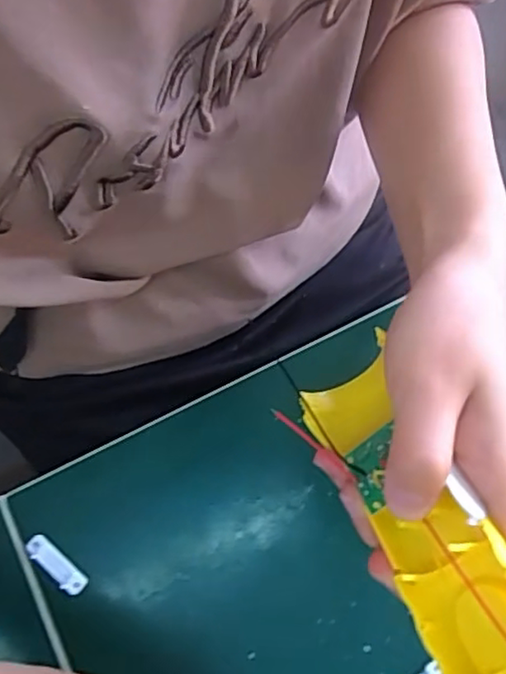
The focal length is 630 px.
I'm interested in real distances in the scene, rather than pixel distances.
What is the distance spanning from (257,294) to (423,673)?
0.778ft

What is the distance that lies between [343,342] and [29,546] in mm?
207

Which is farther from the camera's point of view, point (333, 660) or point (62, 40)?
point (333, 660)

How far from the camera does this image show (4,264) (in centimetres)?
32.7

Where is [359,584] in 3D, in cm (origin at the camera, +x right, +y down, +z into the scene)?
(5.7, 13.1, 34.5)

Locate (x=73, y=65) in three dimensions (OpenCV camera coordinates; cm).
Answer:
(-6.5, -9.9, 22.5)

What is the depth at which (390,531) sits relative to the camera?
0.246 m

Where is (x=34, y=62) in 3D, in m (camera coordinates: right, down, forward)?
(-0.076, -0.096, 0.215)

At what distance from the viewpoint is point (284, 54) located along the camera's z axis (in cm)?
28.3

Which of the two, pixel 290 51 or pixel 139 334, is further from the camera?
pixel 139 334

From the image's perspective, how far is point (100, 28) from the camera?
8.65 inches

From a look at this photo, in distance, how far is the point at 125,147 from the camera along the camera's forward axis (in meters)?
0.269

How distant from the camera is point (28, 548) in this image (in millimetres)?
347

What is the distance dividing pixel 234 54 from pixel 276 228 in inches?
4.94

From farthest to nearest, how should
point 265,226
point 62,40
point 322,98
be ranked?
point 265,226
point 322,98
point 62,40

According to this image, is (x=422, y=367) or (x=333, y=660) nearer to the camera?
(x=422, y=367)

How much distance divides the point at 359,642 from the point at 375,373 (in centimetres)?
15.2

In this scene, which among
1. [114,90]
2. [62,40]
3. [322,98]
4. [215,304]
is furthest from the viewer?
[215,304]

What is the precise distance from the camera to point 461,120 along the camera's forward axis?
314 millimetres

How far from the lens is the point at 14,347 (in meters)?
0.423

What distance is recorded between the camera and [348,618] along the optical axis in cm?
34.3

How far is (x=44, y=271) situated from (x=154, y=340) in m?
0.108

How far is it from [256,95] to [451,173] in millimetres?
100
